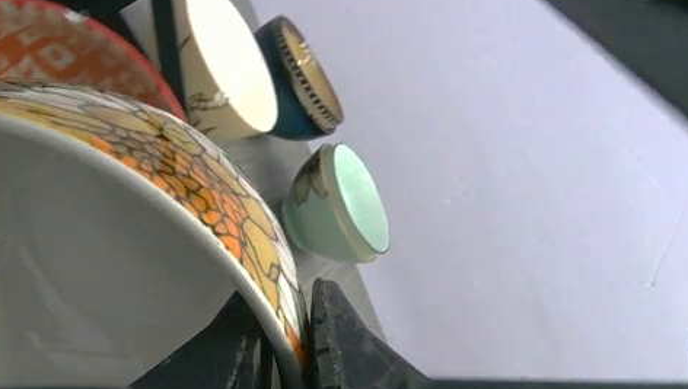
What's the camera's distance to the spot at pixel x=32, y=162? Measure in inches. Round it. approximately 6 in
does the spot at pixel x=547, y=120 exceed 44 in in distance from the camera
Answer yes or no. no
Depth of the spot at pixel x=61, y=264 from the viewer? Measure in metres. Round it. approximately 0.17 m
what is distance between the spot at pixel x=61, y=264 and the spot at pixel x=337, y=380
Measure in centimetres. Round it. approximately 11 cm
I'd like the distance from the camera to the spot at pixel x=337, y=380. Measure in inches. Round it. approximately 3 in
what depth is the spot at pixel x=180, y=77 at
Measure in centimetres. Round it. approximately 31 cm
